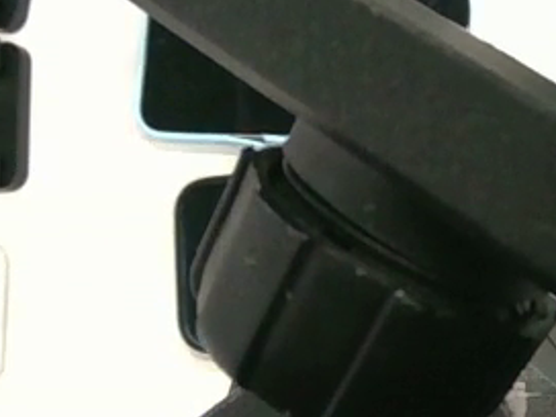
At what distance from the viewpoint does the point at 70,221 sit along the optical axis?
0.420 metres

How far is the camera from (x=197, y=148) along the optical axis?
0.405 m

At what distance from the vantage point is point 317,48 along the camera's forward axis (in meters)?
0.083

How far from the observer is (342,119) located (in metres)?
0.081

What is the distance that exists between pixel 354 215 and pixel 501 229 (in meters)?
0.017

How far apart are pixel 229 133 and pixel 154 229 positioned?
56 millimetres

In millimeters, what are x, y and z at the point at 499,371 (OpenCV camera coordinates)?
(23, 17, 89)

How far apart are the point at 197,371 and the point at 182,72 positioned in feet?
0.430

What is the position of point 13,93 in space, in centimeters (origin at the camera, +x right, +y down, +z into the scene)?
(-11.9, -5.3, 42.9)

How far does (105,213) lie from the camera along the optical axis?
415mm

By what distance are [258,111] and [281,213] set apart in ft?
0.999

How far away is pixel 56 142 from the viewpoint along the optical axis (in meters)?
0.427

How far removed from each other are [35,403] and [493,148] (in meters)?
0.373

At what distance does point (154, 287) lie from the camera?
403mm

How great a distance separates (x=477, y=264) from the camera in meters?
0.083

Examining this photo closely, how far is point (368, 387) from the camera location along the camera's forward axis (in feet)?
0.286

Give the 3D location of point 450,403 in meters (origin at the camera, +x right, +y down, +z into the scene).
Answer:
(0.018, 0.020, 0.090)
